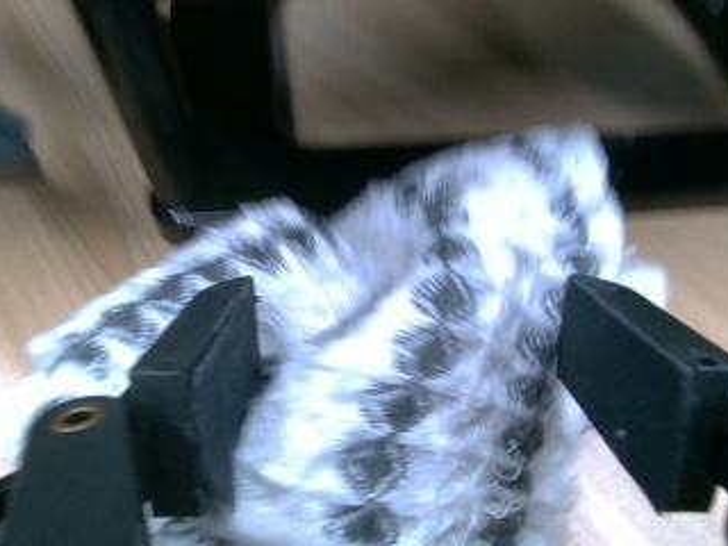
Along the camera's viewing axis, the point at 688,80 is 8 inches out.
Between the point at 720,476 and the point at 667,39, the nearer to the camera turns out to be the point at 720,476.
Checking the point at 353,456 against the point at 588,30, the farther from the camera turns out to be the point at 588,30.
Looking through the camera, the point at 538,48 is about 8 inches away.
